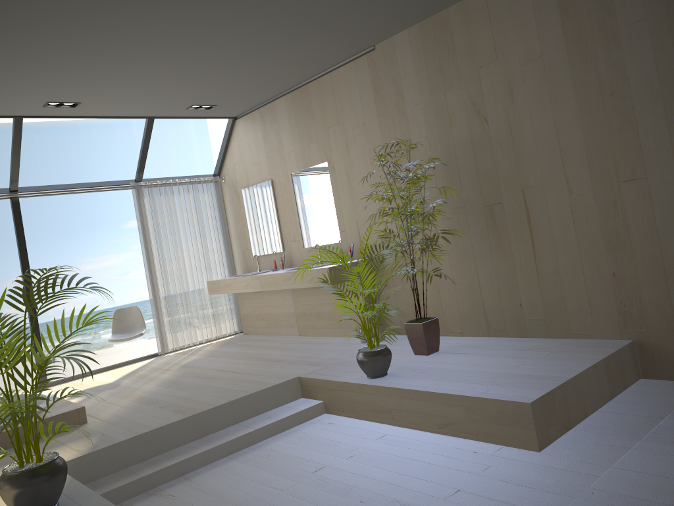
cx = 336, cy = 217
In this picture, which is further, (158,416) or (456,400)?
(158,416)

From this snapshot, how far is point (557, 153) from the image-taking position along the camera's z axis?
4.26 metres

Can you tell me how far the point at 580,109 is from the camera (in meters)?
4.10

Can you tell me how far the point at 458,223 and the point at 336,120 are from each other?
180 centimetres

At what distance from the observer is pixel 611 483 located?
8.66 ft

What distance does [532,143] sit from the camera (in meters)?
4.40

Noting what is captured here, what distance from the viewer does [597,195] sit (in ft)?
13.4

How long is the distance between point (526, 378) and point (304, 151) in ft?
12.1

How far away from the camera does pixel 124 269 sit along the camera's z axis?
16.5 metres

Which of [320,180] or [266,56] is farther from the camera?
[320,180]

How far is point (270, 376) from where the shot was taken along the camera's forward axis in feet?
15.8

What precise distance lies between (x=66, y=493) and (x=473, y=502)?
2.02m

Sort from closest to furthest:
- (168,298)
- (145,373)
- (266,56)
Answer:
(266,56), (145,373), (168,298)

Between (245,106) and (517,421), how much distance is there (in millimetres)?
4919

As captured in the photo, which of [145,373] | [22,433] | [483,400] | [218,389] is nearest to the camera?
[483,400]

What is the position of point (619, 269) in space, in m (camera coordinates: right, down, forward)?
(1.95, 0.35, 4.02)

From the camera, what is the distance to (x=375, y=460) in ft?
11.1

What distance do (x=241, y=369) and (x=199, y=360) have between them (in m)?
1.07

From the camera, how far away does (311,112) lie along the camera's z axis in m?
6.27

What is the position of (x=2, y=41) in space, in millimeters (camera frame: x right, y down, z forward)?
(-2289, -1206, 3993)

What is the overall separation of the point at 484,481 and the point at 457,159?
8.97 ft

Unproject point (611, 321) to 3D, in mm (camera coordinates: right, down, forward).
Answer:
(1931, 729, 4095)

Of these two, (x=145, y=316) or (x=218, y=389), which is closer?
(x=218, y=389)
